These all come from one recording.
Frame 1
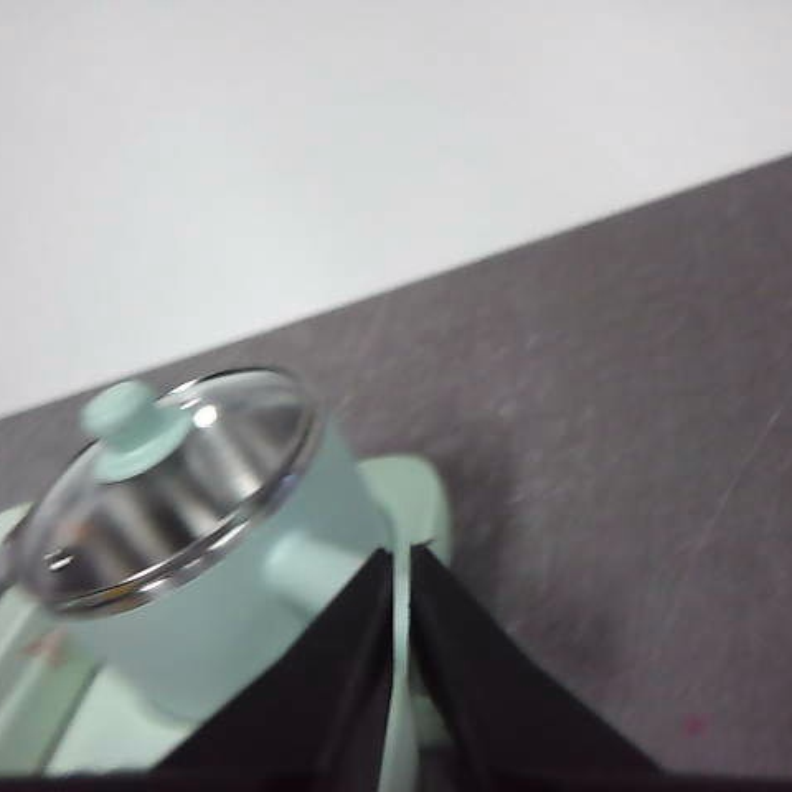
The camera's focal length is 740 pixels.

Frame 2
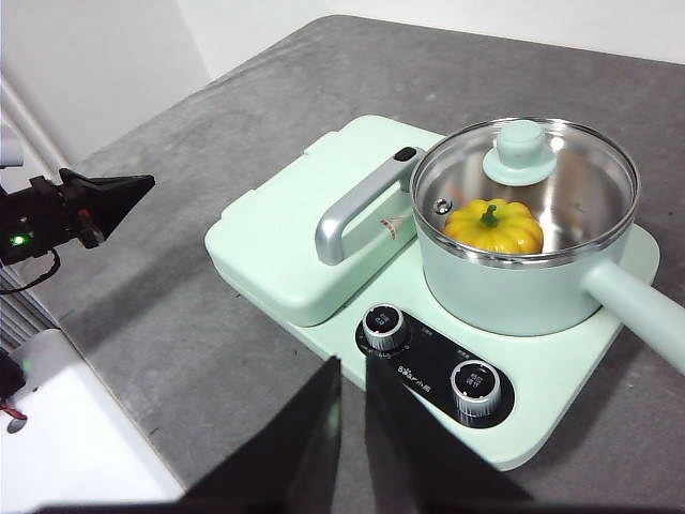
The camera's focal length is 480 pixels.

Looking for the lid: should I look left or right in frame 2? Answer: Right
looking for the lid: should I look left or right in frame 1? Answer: Left
